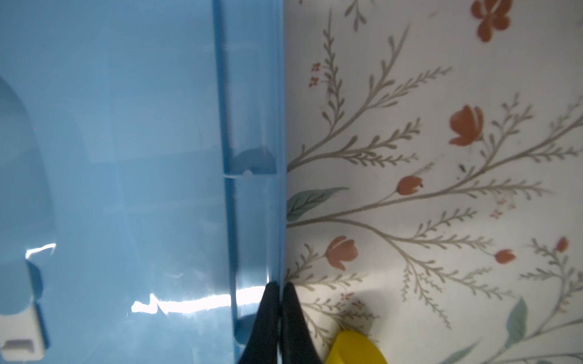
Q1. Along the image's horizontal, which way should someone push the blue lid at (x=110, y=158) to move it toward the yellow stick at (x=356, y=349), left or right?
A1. Right.

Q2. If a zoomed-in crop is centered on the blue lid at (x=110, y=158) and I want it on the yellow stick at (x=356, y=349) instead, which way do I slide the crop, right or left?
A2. Right.

